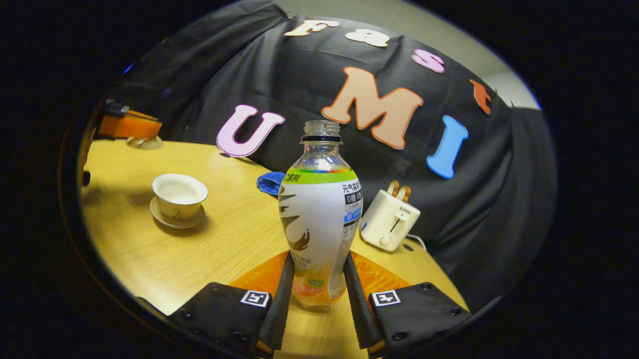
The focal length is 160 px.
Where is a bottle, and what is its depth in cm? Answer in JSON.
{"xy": [320, 200], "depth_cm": 9.3}
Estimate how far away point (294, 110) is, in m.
0.66
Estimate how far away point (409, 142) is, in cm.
59.1
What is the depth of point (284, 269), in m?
0.11
